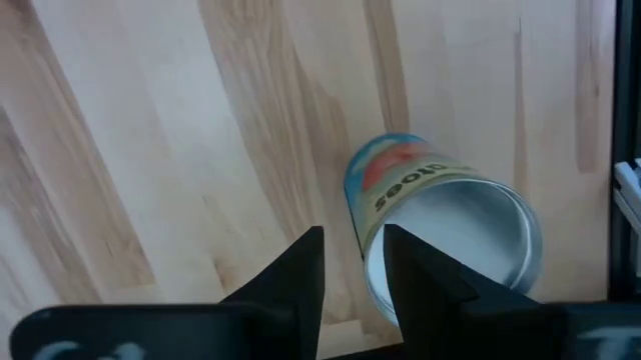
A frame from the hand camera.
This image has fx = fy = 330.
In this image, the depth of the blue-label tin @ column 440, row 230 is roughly 14.1 cm.
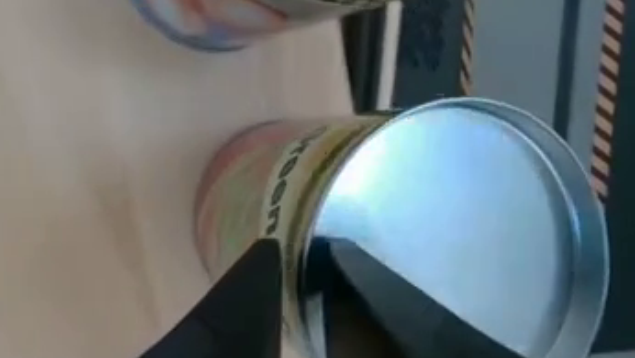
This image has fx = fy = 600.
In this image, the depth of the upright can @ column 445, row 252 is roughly 12.5 cm.
